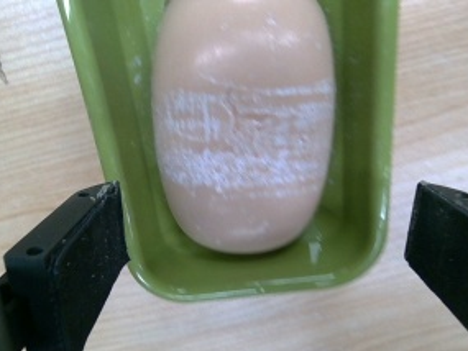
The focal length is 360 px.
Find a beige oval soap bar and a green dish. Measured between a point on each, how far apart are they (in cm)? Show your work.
Beige oval soap bar: pixel (243, 69), depth ≈ 9.9 cm
Green dish: pixel (184, 273), depth ≈ 13.2 cm
Difference across the image ≈ 6.7 cm
Depth difference = 13.2 - 9.9 = 3.3 cm
Straight-line distance = √(difference across the image² + depth difference²) = √(6.7² + 3.3²) = 7.5 cm
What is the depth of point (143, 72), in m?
0.125
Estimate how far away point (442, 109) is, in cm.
14.0
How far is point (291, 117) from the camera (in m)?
0.105
